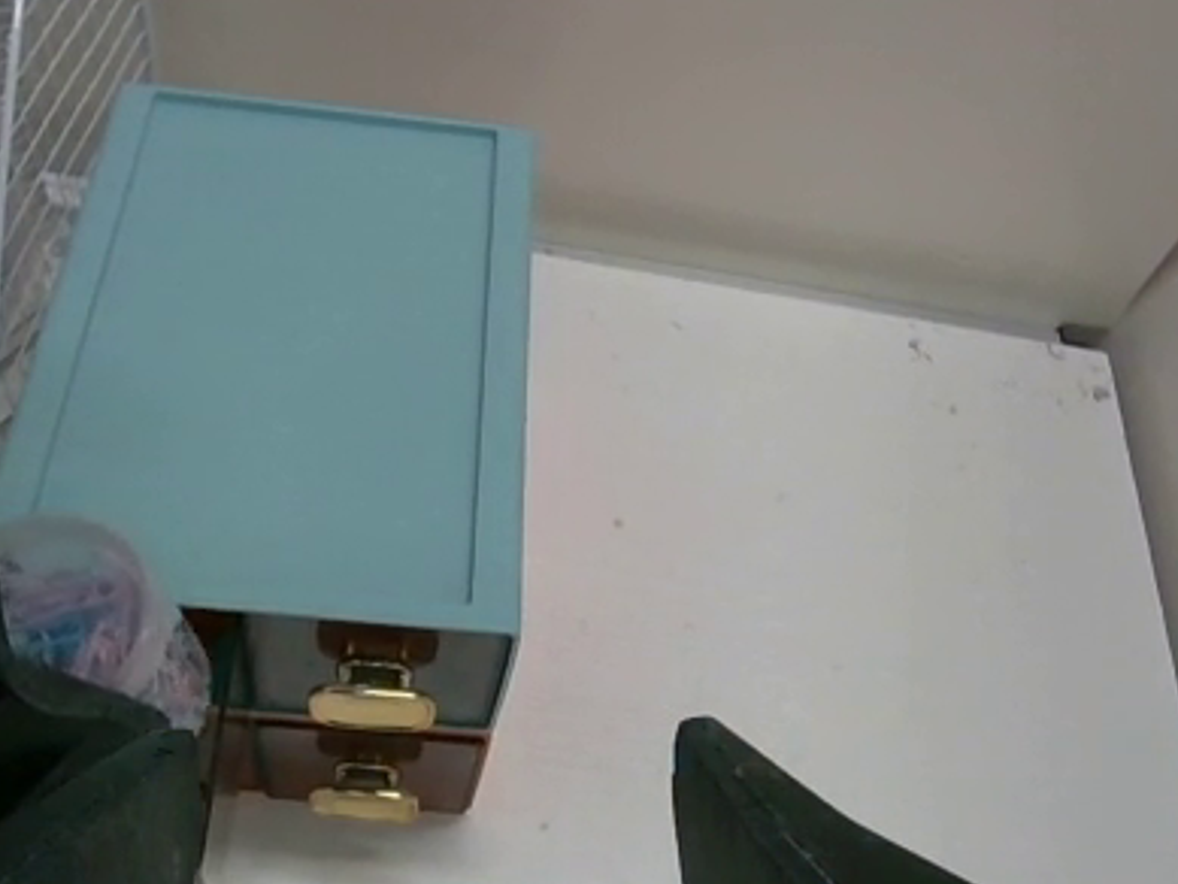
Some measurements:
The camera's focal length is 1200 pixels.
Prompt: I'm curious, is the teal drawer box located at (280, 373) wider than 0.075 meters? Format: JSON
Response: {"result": true}

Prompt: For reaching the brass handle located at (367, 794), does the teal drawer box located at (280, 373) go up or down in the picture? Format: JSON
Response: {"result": "down"}

